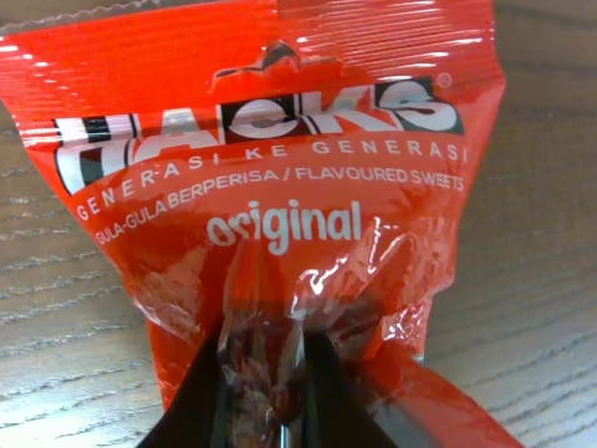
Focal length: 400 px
Q1. For my depth test, please say which of point (198, 315) and point (498, 162) is the farther object.
A1. point (498, 162)

Q2. ok so point (331, 295) and point (470, 218), which one is further away from the camera in this shot
A2. point (470, 218)

Q3. the depth at point (66, 108)?
A3. 3.9 inches

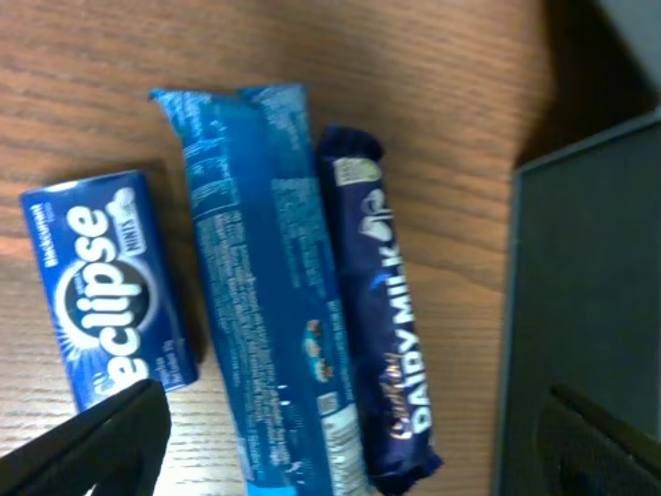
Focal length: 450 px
Q4. For my depth test, please say which of point (523, 269) and point (402, 469) is the farther object.
A4. point (523, 269)

Q5. ok so point (197, 341) and point (245, 455), which one is further away from the camera in this shot
A5. point (197, 341)

Q6. the depth at point (212, 281)?
A6. 6.1 inches

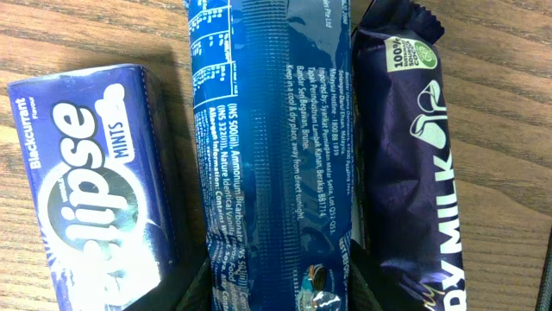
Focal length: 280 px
Q7. For my depth test, please say which of point (509, 107) and point (96, 134) is the farther object.
A7. point (509, 107)

Q8. the depth at point (157, 212)?
A8. 3.3 inches

